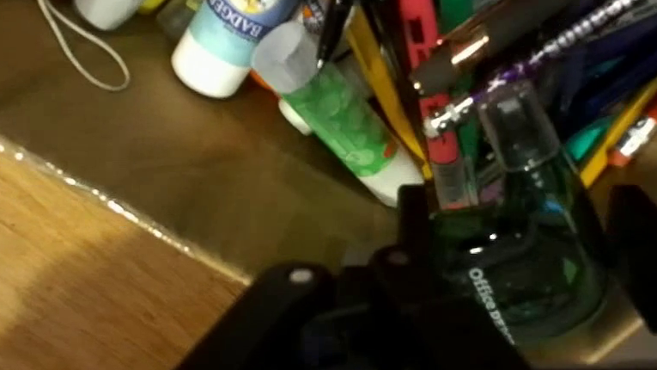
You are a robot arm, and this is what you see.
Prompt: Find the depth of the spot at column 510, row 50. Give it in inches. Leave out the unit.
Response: 6.4

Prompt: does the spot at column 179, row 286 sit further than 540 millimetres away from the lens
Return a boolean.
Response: true

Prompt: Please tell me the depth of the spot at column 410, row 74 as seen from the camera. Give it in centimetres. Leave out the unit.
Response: 16.6

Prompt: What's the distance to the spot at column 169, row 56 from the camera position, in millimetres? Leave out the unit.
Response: 205

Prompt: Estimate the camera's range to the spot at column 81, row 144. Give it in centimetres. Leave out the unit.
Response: 16.3

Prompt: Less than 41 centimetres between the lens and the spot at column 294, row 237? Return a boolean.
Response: true

